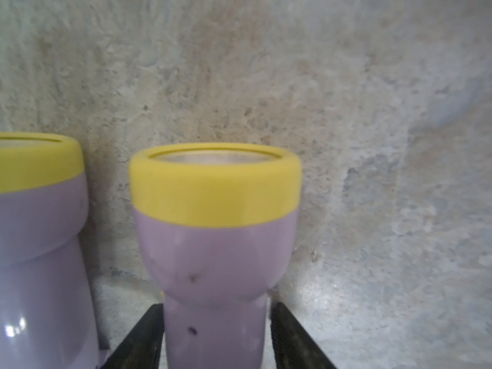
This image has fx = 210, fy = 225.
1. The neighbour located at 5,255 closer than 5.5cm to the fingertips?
no
